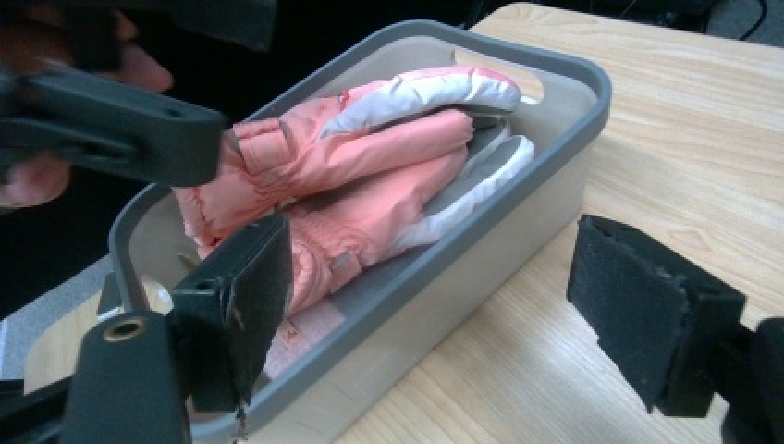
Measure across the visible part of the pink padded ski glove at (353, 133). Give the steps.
Actual size ≈ 17.8 cm
Opposite edges: (180, 203), (501, 75)
Size in the image = √((501 − 180)² + (203 − 75)²) = 346 px
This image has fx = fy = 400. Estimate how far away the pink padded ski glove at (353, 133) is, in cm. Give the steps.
Depth = focal length × actual size / size in the image = 400 × 17.8 / 346 = 20.6 cm
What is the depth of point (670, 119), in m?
0.289
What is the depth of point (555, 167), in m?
0.188
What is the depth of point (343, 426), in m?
0.212
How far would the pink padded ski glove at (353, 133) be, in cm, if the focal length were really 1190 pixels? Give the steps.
Depth = focal length × actual size / size in the image = 1190 × 17.8 / 346 = 61.2 cm
